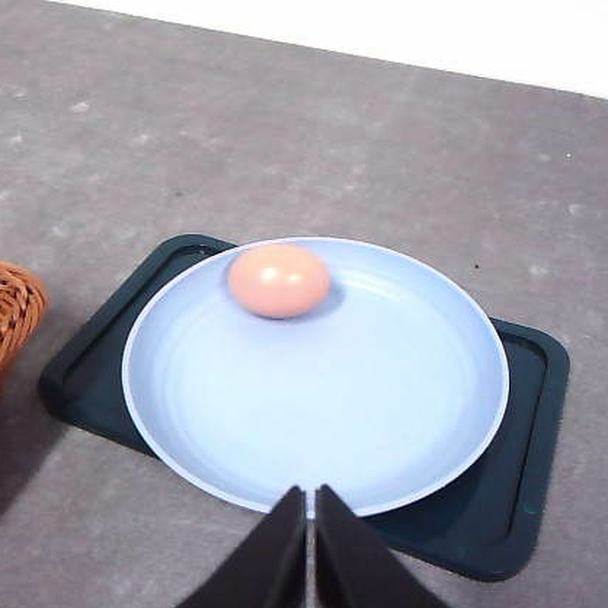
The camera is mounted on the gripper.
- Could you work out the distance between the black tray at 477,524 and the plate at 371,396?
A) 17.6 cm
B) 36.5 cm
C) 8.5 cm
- C)
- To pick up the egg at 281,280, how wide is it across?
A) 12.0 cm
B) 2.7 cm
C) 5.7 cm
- C)
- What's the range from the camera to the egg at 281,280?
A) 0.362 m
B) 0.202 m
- A)
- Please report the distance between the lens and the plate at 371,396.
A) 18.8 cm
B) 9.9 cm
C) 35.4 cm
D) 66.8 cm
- C)
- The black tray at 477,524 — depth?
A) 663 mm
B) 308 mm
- B)
